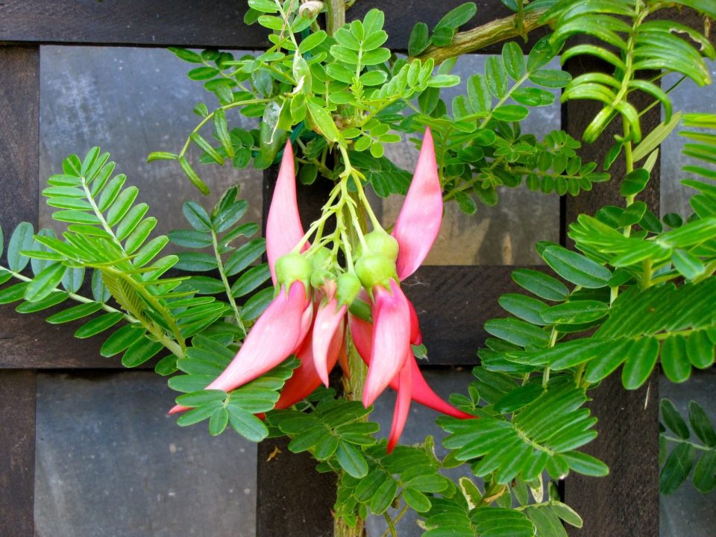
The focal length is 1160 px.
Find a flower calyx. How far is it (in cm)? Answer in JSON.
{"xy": [375, 271], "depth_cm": 42.7}
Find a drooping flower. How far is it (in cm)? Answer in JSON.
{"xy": [335, 291], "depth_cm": 42.4}
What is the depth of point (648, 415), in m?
0.644
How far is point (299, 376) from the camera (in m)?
0.447
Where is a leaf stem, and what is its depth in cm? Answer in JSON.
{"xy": [226, 280], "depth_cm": 55.3}
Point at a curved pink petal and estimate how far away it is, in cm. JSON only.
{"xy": [420, 212], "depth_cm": 44.9}
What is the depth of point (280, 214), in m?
0.457
